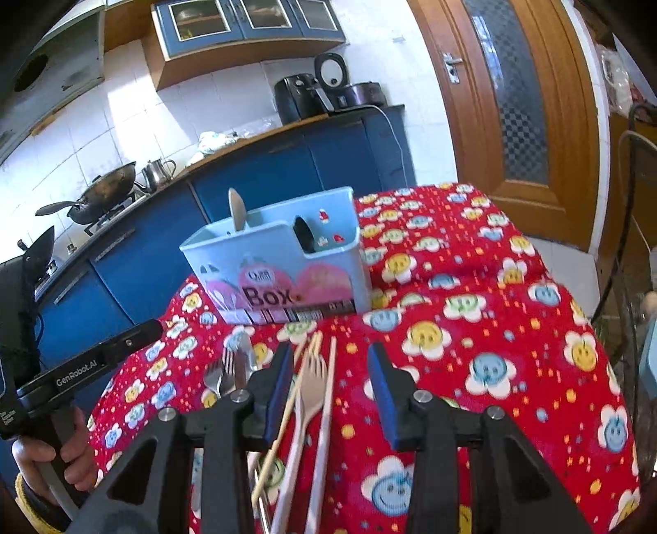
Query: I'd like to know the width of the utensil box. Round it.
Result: The utensil box is approximately 13 cm in width.
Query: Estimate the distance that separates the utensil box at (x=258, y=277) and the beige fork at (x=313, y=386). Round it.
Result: The distance of the utensil box at (x=258, y=277) from the beige fork at (x=313, y=386) is about 12 cm.
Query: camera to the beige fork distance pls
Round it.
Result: The depth of the beige fork is 18 cm.
